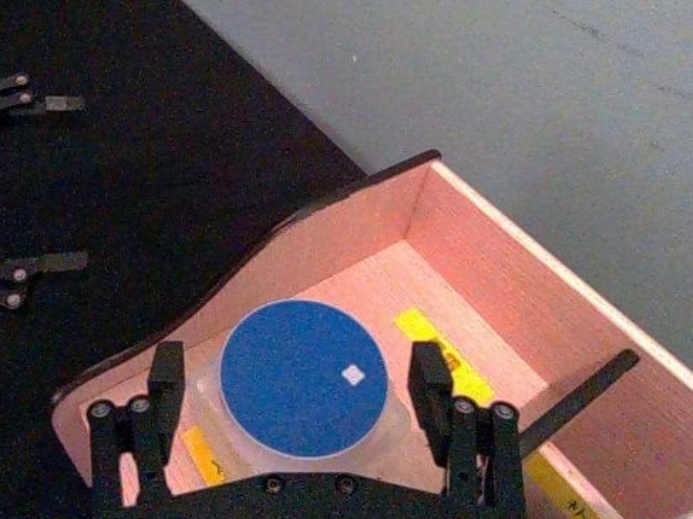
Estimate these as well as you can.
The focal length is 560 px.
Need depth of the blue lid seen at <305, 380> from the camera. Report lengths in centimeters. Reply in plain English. The blue lid seen at <305, 380> has a depth from the camera of 16.7 cm.
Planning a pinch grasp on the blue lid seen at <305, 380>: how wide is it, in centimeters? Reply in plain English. Edge to edge, the blue lid seen at <305, 380> spans 5.0 cm.
